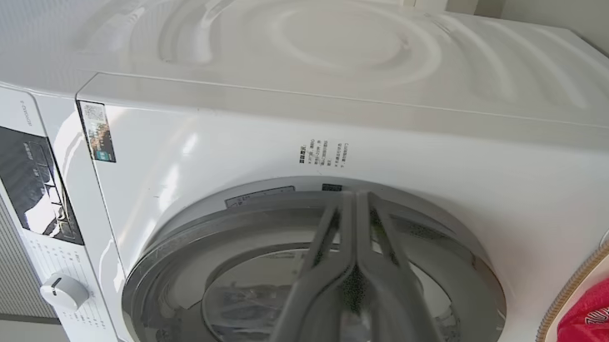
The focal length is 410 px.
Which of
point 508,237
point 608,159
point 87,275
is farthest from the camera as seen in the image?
point 87,275

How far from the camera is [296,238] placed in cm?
42.7

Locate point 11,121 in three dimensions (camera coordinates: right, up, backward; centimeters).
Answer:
(-28.3, 4.9, -41.5)

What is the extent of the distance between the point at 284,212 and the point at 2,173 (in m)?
0.309

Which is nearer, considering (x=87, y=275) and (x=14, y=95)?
(x=14, y=95)

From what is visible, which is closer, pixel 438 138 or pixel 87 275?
pixel 438 138

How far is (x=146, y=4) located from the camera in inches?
22.06

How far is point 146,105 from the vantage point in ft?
1.264

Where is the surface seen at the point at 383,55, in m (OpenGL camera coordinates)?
(0.094, 0.138, -0.476)

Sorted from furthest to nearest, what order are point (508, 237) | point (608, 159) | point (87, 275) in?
1. point (87, 275)
2. point (508, 237)
3. point (608, 159)

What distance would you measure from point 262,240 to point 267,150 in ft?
0.303

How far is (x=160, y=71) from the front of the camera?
1.392ft

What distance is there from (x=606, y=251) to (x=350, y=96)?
0.325 m

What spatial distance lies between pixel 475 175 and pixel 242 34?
0.319 metres

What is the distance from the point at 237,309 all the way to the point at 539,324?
41.4 cm

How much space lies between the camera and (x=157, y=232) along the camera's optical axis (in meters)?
0.481

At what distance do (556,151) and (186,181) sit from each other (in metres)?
0.374

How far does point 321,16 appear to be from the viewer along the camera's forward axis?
567 mm

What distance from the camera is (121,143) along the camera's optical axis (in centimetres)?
41.4

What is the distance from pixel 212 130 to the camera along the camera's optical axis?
400 mm

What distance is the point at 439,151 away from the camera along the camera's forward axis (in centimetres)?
39.0

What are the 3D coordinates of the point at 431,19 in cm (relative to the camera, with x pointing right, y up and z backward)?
(19.4, 23.3, -60.3)

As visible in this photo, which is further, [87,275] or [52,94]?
[87,275]
